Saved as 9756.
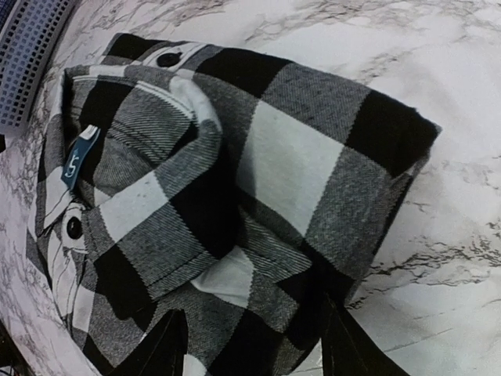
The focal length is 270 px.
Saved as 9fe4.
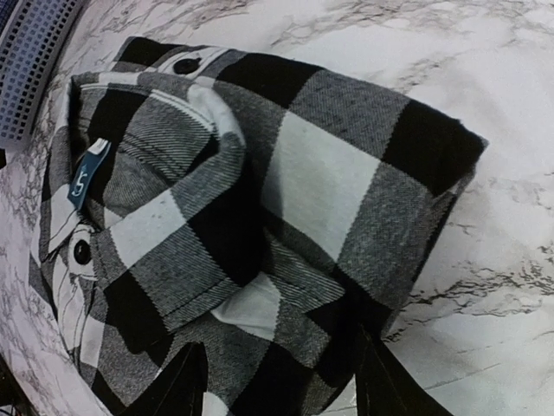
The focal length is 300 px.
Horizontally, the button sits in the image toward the left.
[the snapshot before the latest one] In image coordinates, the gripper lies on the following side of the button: right.
